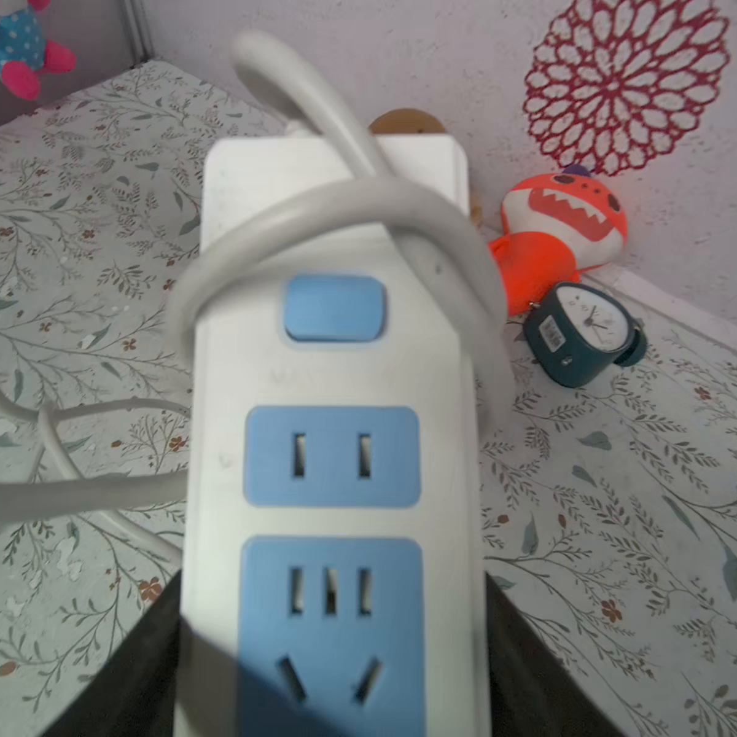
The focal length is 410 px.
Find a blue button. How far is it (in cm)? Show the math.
Location: (334, 309)
Edges: (283, 308), (386, 308)
Apparent size = 386 - 283 = 103 px
Actual size ≈ 2.0 cm
Depth = focal length * actual size / apparent size = 410 * 2.0 / 103 = 8.0 cm
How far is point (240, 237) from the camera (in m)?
0.071
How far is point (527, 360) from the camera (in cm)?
43.6
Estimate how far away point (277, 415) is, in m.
0.077
